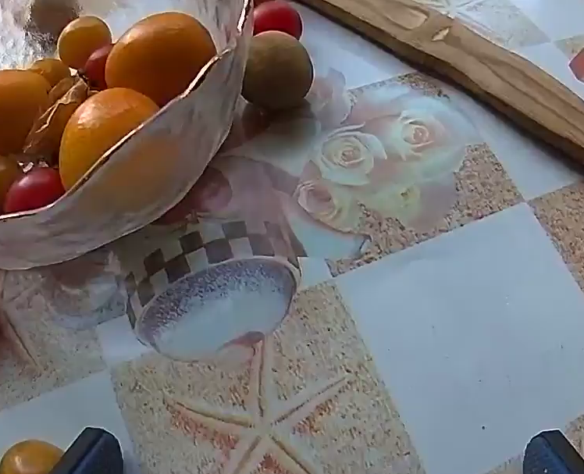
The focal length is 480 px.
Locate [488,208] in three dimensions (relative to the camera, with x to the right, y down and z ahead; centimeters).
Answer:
(5.9, -0.9, 13.7)

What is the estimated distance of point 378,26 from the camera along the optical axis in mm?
166

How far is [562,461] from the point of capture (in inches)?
3.26

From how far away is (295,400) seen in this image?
0.113 metres

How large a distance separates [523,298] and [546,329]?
0.011 m

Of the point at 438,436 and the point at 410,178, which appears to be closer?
the point at 438,436

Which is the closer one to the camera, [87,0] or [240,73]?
[240,73]

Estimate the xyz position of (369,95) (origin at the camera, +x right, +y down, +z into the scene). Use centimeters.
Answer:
(2.6, -5.0, 16.1)

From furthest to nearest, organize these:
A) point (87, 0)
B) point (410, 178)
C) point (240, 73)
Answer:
point (87, 0)
point (410, 178)
point (240, 73)

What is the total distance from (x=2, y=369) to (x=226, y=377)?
0.232 feet

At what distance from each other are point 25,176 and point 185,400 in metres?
0.080

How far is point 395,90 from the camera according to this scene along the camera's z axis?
162 mm

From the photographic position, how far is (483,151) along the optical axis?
0.147m

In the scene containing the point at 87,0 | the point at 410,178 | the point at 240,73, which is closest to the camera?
the point at 240,73

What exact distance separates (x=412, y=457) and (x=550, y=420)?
0.039 metres

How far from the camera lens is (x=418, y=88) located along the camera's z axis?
0.162 metres

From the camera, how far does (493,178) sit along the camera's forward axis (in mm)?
142

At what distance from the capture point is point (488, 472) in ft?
0.330

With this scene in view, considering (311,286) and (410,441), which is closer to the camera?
(410,441)

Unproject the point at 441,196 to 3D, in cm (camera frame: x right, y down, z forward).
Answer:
(4.5, -1.3, 14.0)

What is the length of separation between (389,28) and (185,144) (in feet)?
0.328

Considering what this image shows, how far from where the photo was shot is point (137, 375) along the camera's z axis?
0.390ft

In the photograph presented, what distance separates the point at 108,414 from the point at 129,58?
10.1 centimetres
